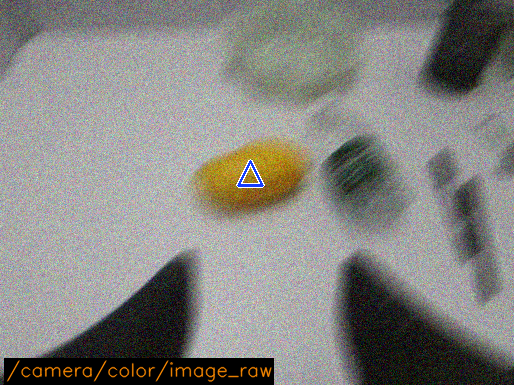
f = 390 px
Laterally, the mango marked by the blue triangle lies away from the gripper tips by 1.1 cm to the left.
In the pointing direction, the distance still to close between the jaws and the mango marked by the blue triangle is 27.7 cm.
